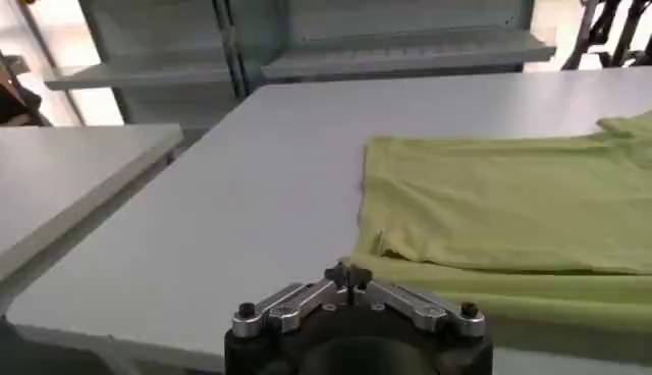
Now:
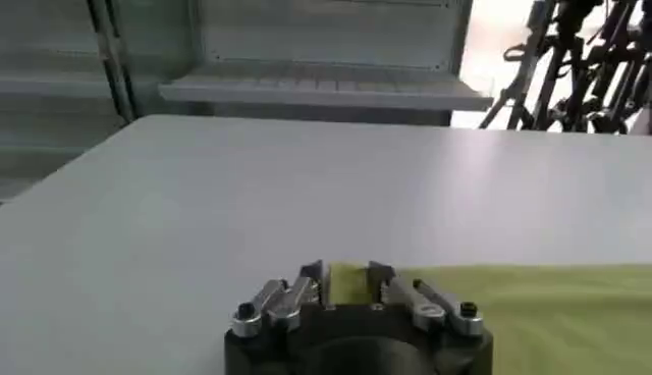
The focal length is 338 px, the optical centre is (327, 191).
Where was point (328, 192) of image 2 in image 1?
[380, 118]
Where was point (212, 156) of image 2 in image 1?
[308, 105]
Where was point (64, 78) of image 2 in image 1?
[197, 70]
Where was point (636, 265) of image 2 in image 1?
[572, 143]
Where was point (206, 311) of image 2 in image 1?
[313, 166]
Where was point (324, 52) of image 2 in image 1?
[395, 23]
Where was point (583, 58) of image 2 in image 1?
out of view
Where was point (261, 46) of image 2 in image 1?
[339, 25]
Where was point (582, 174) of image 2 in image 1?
[579, 97]
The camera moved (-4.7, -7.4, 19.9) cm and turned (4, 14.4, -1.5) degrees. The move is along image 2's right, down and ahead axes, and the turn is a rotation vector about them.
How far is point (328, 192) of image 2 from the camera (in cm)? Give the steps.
Match in image 1: (380, 118)
Lens distortion: small
With the camera's turn undone = (380, 118) rotated by (-4, -14.4, 1.5) degrees = (296, 143)
Parallax in y = 143 − 192 = -49 px
Pixels from centre = 143 − 191 = -48 px
Depth = (focal length × move down − pixels from centre × move ahead) ÷ parallax = (338 × (-7.4) − (-48) × 19.9) ÷ (-49) = (-2501.2 − (-955.2)) ÷ (-49) = -1546 ÷ (-49) = 31.6 cm
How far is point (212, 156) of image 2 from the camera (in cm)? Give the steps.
Match in image 1: (308, 105)
Lens distortion: small
With the camera's turn undone = (308, 105) rotated by (-4, -14.4, 1.5) degrees = (223, 125)
Parallax in y = 125 − 156 = -31 px
Pixels from centre = 125 − 191 = -66 px
Depth = (focal length × move down − pixels from centre × move ahead) ÷ parallax = (338 × (-7.4) − (-66) × 19.9) ÷ (-31) = (-2501.2 − (-1313.4)) ÷ (-31) = -1187.8 ÷ (-31) = 38.3 cm
